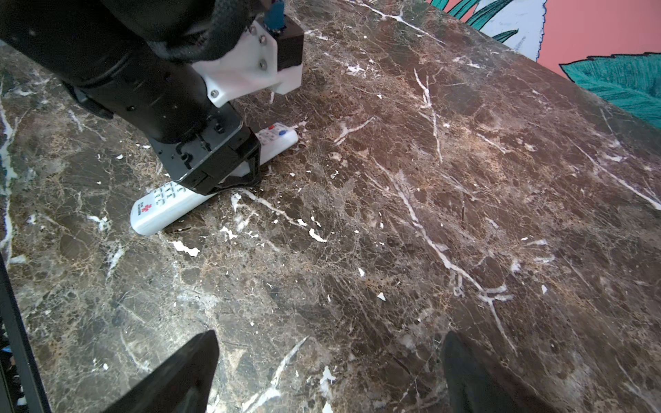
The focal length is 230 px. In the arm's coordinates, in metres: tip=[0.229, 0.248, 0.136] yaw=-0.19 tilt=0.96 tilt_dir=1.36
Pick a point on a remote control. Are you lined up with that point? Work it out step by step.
Remote control: pixel (168, 202)
Where the gripper would land if it went straight down: (321, 346)
Error right in the image ≈ -0.150 m
Error up in the image ≈ 0.116 m
Image right, in the arm's axes = (cos(yaw), sin(yaw)) = (cos(-0.19), sin(-0.19)) = (0.982, -0.189)
Image up, in the arm's axes = (-sin(yaw), cos(yaw)) = (0.189, 0.982)
Move = error right * image right + error up * image up = -0.150 * (0.982, -0.189) + 0.116 * (0.189, 0.982) = (-0.125, 0.142) m
New position = tip + move = (0.229, 0.248) + (-0.125, 0.142) = (0.104, 0.390) m
Distance to move = sqrt((-0.125)^2 + 0.142^2) = 0.189 m
Lined up (within 0.02 m)? 0.189 >= 0.02, so no
